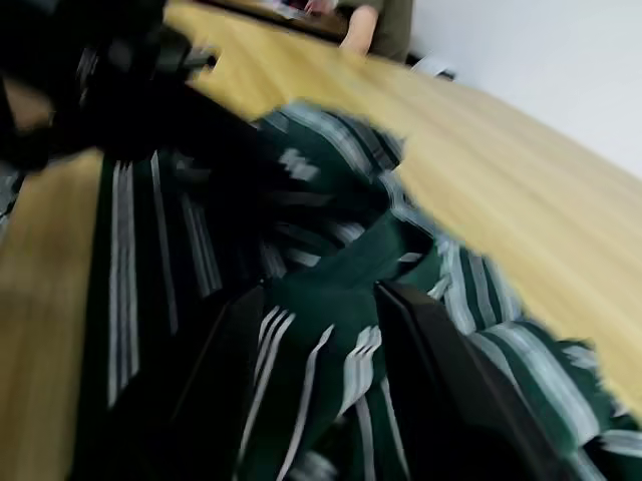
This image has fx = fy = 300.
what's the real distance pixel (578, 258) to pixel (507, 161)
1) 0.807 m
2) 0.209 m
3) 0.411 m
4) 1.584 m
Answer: 2)
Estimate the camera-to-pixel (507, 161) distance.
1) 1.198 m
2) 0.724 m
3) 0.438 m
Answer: 3)
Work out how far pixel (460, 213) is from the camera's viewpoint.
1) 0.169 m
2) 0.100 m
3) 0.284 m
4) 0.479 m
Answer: 3)
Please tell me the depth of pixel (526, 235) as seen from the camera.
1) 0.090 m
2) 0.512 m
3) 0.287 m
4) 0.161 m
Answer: 3)
